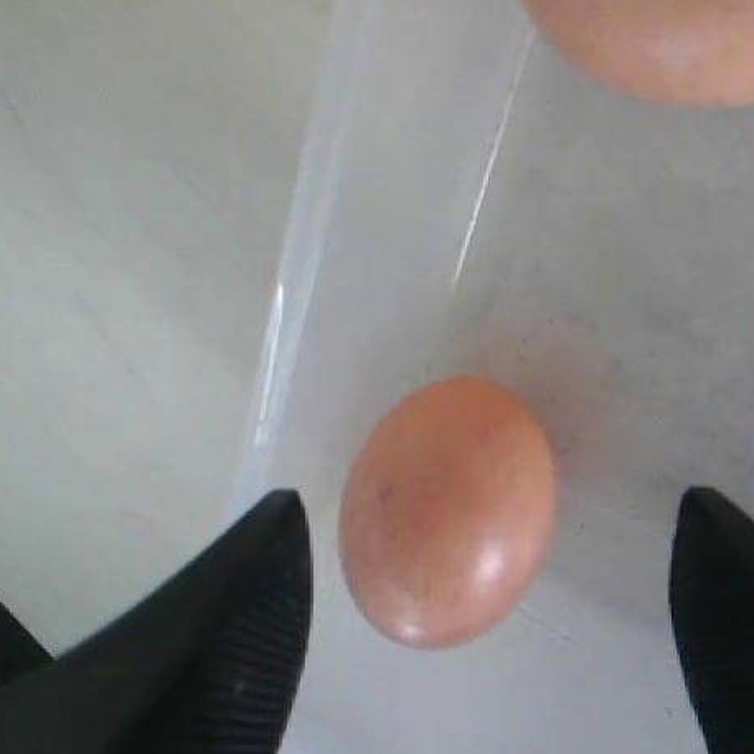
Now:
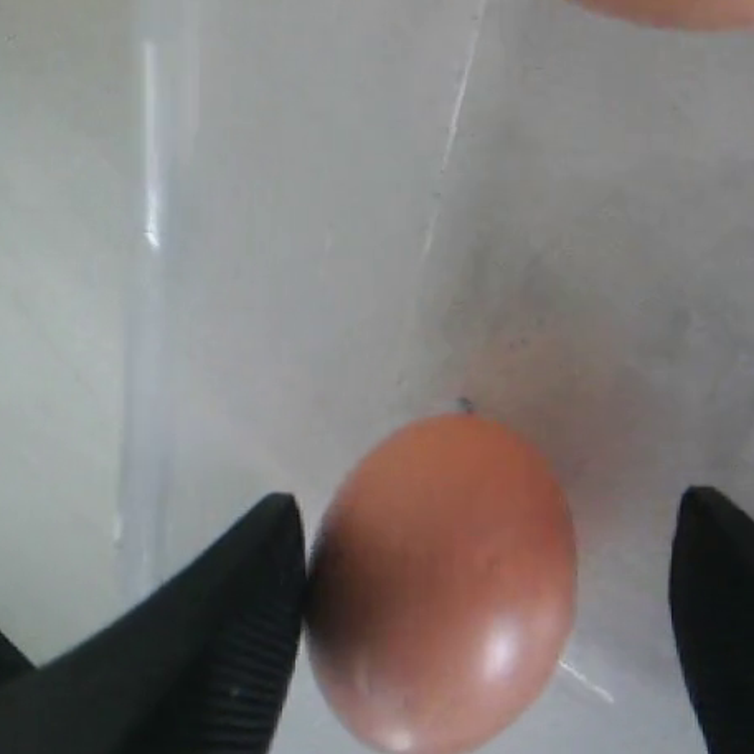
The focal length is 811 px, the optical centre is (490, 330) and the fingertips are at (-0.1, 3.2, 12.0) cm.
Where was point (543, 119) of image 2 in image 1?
[560, 164]
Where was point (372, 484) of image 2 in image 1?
[396, 429]
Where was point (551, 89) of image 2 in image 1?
[568, 143]
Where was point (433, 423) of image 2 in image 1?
[450, 382]
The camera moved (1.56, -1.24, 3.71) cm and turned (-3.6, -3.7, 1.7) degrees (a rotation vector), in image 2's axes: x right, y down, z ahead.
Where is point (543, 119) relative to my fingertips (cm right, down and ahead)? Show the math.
In image 1: (560, 164)
Lens distortion: small
Corrected for the turn = (560, 164) rotated by (3.6, 3.7, -1.7) degrees = (609, 106)
Disparity in x = 609 − 543 = 66 px
Pixels from centre = 609 − 490 = 119 px
Depth = (focal length × move right − pixels from centre × move ahead) ÷ disparity = (811 × 1.56 − 119 × 3.71) ÷ 66 = (1265.16 − 441.49) ÷ 66 = 823.67 ÷ 66 = 12.5 cm
Right of the camera = (x − centre x) × depth ÷ focal length = (543 − 490) × 12.5 ÷ 811 = 0.8 cm
Down from the camera = (y − centre y) × depth ÷ focal length = (119 − 330) × 12.5 ÷ 811 = -3.3 cm
From the fingertips = (right, down, depth) − fingertips = (0.8, -3.3, 12.5) − (-0.1, 3.2, 12.0) = (0.9, -6.5, 0.5) cm
If I closed now, would that point be between the fingertips? no
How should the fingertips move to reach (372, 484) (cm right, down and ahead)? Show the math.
In image 1: (396, 429)
Lens distortion: small
Corrected for the turn = (396, 429) rotated by (3.6, 3.7, -1.7) degrees = (451, 379)
Disparity in y = 379 − 484 = -105 px
Pixels from centre = 379 − 330 = 49 px
Depth = (focal length × move down − pixels from centre × move ahead) ÷ disparity = (811 × (-1.24) − 49 × 3.71) ÷ (-105) = (-1005.64 − 181.79) ÷ (-105) = -1187.43 ÷ (-105) = 11.3 cm
Right of the camera = (x − centre x) × depth ÷ focal length = (372 − 490) × 11.3 ÷ 811 = -1.6 cm
Down from the camera = (y − centre y) × depth ÷ focal length = (484 − 330) × 11.3 ÷ 811 = 2.1 cm
From the fingertips = (right, down, depth) − fingertips = (-1.6, 2.1, 11.3) − (-0.1, 3.2, 12.0) = (-1.5, -1.1, -0.7) cm
If I closed now, would that point be between the fingertips? maybe
